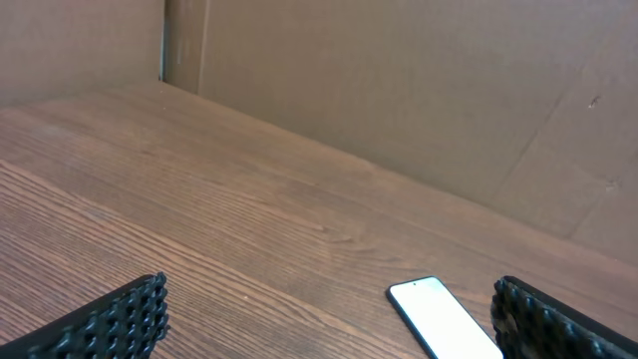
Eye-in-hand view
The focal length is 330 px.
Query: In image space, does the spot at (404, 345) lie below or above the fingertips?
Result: below
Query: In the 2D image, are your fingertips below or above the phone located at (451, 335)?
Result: above
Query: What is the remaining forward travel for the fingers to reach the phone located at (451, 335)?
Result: 5.4 inches
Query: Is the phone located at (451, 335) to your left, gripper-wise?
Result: no
